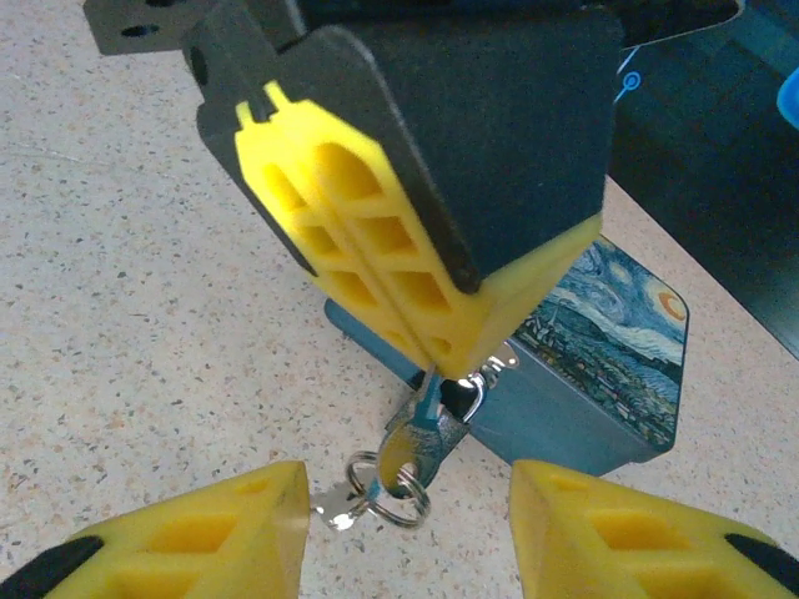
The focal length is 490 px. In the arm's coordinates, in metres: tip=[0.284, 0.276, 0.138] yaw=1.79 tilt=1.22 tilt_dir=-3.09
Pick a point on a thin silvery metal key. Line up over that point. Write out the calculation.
Thin silvery metal key: pixel (423, 418)
Going straight down, the gripper lands at: (389, 502)
Gap right in the picture ≈ 0.000 m
Gap up in the picture ≈ 0.011 m
Picture right, in the arm's axes = (cos(yaw), sin(yaw)) = (cos(1.79), sin(1.79)) = (-0.217, 0.976)
Picture up, in the arm's axes = (-sin(yaw), cos(yaw)) = (-0.976, -0.217)
Move = gap right * picture right + gap up * picture up = 0.000 * (-0.217, 0.976) + 0.011 * (-0.976, -0.217) = (-0.011, -0.002) m
New position = tip + move = (0.284, 0.276) + (-0.011, -0.002) = (0.273, 0.274) m
Length of the move = sqrt((-0.011)^2 + (-0.002)^2) = 0.011 m
Lined up to begin with (within 0.02 m)? 0.011 < 0.02, so yes
